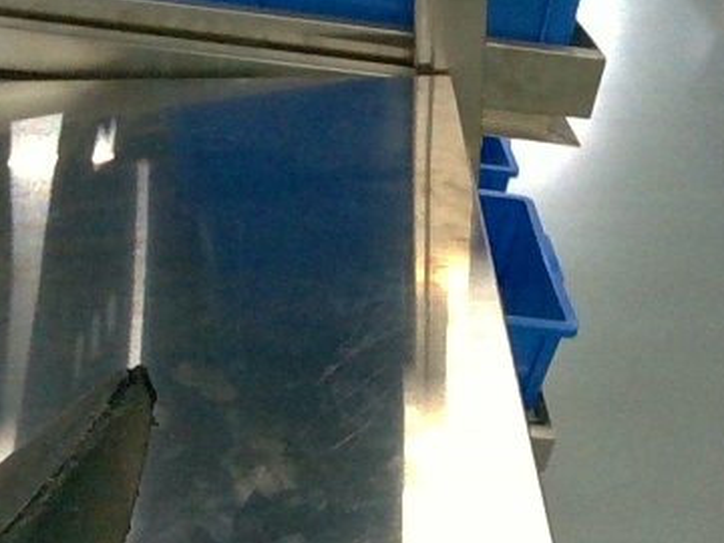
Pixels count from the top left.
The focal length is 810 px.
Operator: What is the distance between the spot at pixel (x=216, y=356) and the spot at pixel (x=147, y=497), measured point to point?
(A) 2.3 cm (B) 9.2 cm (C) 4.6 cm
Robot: (B) 9.2 cm
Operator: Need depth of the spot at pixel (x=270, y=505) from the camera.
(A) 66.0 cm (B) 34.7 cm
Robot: (B) 34.7 cm
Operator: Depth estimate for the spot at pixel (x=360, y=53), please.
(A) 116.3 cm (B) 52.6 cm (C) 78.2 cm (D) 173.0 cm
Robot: (C) 78.2 cm
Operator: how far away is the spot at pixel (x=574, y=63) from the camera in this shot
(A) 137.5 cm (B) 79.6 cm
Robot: (B) 79.6 cm
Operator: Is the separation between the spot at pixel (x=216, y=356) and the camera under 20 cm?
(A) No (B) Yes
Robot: (A) No
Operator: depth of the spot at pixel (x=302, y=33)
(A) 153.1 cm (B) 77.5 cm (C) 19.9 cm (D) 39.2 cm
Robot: (B) 77.5 cm
